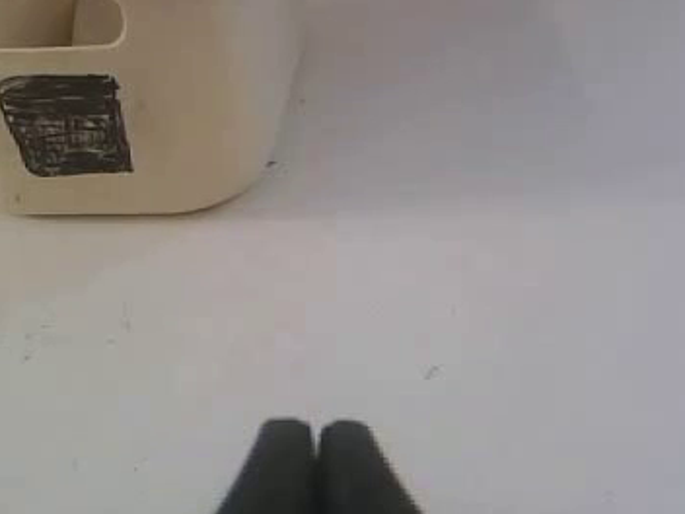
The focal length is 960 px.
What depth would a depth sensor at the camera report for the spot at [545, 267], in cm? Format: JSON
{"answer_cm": 39.1}
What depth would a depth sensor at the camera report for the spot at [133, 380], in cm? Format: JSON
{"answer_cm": 35.8}
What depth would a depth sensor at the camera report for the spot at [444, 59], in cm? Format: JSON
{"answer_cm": 55.3}
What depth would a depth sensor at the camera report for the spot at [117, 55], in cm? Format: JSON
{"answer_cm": 39.2}
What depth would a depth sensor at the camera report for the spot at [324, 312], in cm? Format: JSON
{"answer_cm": 38.1}
